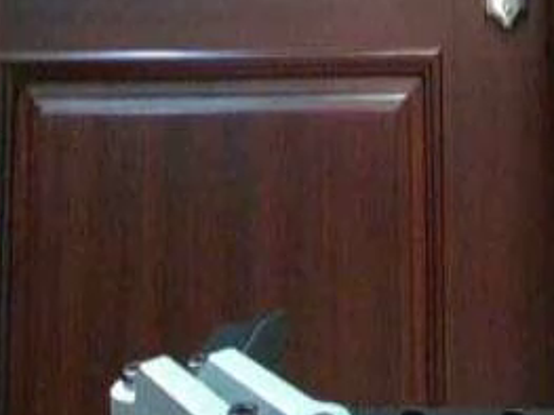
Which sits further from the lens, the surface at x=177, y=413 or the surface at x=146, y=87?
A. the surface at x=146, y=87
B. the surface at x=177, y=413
A.

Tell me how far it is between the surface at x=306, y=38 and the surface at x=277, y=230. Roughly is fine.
6 inches.

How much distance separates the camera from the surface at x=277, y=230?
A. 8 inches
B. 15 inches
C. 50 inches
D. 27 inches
D.

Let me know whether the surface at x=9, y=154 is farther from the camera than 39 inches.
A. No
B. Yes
A.

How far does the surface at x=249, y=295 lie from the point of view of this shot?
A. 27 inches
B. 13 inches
A.

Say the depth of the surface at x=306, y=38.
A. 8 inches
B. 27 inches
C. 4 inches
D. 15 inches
B.

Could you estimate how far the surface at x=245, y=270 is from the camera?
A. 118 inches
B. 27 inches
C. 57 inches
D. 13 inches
B.

